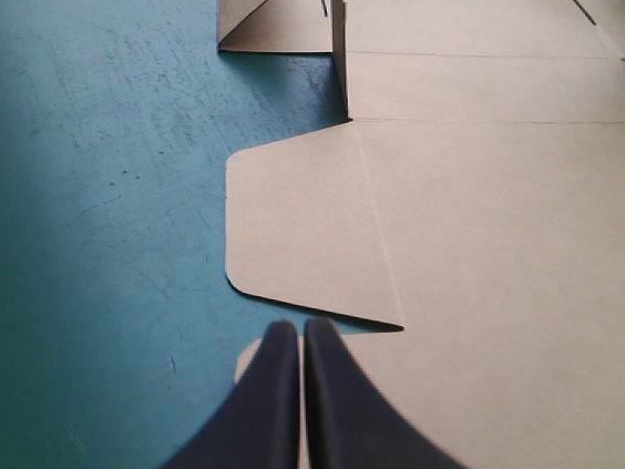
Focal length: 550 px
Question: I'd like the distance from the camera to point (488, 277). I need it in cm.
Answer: 34.2

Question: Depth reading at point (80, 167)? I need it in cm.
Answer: 37.3

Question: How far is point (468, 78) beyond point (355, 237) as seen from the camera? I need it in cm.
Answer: 12.8

